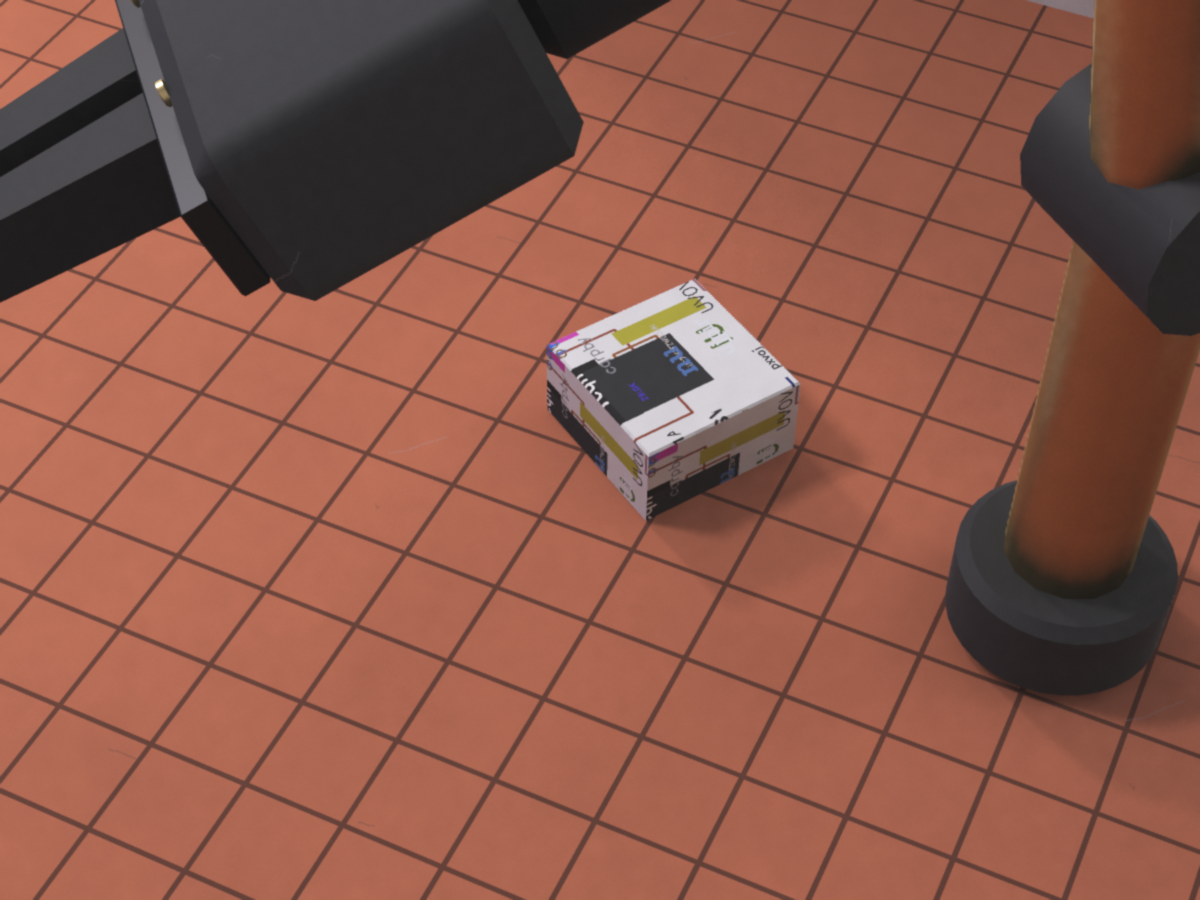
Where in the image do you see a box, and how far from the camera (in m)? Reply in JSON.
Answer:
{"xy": [671, 397], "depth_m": 0.740}

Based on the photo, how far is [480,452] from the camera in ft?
2.52

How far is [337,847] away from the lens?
0.66 metres

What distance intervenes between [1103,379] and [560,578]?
20.8 cm

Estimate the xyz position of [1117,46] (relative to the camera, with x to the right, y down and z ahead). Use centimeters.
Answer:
(12.8, -10.0, 52.6)

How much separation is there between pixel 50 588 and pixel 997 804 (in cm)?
32.3

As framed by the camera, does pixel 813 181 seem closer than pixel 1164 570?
No

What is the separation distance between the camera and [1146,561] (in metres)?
0.69

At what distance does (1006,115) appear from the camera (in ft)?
2.97

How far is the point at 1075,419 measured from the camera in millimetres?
626

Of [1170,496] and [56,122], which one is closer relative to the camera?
[56,122]

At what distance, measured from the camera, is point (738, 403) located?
738 millimetres

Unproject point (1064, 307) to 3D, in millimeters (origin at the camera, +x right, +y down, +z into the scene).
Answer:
(134, -41, 611)

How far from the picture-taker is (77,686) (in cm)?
69.5

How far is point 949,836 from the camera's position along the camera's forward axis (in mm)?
660

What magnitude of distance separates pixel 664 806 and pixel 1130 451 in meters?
0.18

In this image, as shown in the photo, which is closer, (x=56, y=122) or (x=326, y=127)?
(x=326, y=127)

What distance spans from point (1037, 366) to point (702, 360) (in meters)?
0.14
